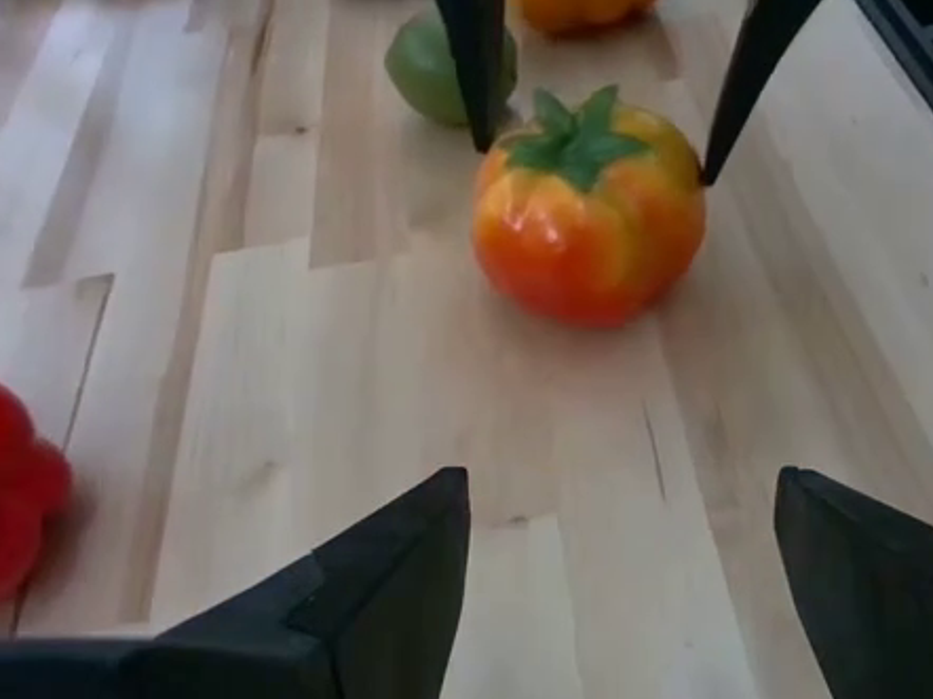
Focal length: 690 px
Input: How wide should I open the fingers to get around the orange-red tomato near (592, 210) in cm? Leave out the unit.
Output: 7.4
